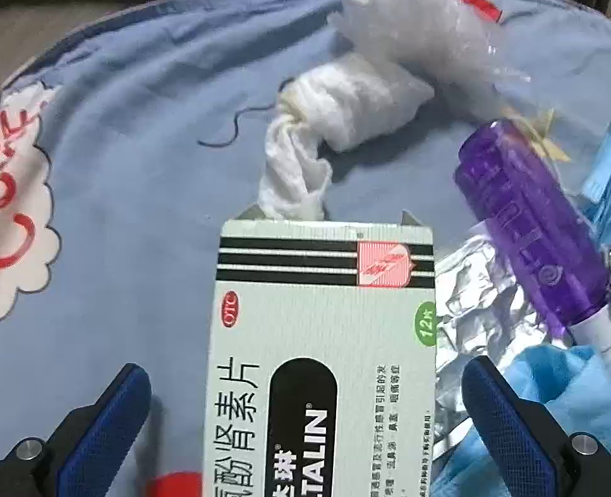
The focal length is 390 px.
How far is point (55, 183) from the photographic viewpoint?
15.7 cm

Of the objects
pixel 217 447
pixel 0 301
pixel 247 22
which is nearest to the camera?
pixel 217 447

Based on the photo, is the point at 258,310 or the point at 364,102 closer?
the point at 258,310

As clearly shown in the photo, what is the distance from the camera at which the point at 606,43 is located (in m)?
0.211

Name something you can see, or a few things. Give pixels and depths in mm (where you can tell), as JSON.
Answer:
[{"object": "green-white medicine box", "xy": [321, 396], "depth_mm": 107}, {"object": "clear plastic bag", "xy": [403, 4]}, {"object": "rolled white cloth", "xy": [352, 105], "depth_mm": 149}, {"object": "blue cartoon-print bed cover", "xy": [131, 105], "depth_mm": 169}, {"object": "purple spray bottle", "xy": [536, 225], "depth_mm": 135}]

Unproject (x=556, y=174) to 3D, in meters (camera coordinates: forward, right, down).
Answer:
(0.169, 0.130, -0.039)

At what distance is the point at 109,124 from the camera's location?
16.6 cm

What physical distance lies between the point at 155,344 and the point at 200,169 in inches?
3.03

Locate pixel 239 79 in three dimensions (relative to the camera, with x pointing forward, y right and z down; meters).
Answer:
(0.180, -0.033, -0.085)

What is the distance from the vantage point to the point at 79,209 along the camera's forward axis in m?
0.154

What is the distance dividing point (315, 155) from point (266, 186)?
0.91 inches

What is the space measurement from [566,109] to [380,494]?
8.80 inches

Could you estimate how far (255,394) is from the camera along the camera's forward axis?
0.357 ft

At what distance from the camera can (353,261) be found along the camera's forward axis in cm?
12.0

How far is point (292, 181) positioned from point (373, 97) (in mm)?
50

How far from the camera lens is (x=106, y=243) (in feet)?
0.487

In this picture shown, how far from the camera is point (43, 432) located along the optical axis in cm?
11.6

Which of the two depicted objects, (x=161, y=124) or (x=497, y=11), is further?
(x=497, y=11)
